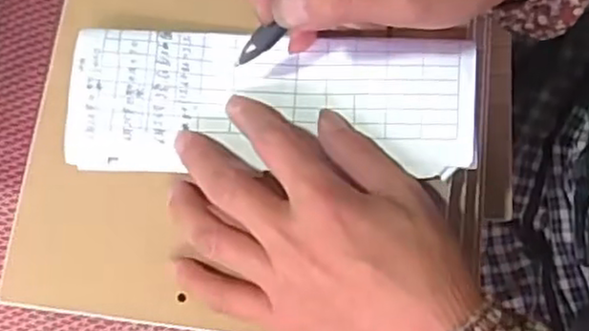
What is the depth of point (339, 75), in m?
0.347
